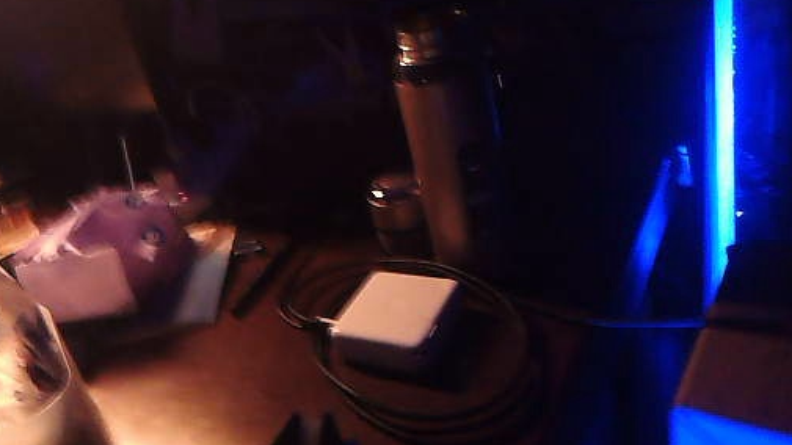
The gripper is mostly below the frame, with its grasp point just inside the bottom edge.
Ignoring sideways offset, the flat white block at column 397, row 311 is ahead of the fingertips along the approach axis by three hundred twenty-nine millimetres.
